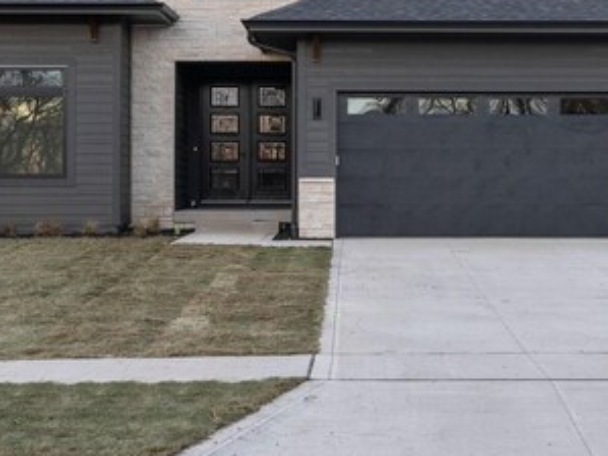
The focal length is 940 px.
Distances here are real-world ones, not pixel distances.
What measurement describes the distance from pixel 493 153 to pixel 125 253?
650 centimetres

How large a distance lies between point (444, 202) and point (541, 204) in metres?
1.75

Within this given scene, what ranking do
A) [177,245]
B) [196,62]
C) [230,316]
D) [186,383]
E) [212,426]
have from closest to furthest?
[212,426], [186,383], [230,316], [177,245], [196,62]

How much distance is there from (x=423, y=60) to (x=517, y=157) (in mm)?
2399

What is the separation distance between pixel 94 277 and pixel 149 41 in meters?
7.18

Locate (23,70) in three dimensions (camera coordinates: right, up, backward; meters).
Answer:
(-5.24, 2.96, -17.79)

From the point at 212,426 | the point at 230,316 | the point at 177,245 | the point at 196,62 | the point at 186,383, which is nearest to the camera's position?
the point at 212,426

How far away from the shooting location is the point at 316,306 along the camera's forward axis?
1084cm

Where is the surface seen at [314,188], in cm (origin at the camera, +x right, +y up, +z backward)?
(18, 70, -1642)

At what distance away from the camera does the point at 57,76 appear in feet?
58.4

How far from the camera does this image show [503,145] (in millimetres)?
16364

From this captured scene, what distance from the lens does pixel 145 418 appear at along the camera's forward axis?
22.3 ft

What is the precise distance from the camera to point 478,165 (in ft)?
53.8

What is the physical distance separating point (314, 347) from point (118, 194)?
9705 millimetres

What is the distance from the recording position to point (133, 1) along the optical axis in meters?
17.2

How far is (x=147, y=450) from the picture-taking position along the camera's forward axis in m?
6.04

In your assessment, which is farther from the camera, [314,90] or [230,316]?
[314,90]

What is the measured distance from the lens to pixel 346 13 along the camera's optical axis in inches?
627

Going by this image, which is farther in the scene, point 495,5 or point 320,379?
point 495,5

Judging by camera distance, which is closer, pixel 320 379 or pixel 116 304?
pixel 320 379

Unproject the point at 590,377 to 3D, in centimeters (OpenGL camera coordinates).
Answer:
(234, -122, -765)

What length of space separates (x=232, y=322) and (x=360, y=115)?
7.20m

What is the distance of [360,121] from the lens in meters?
16.5
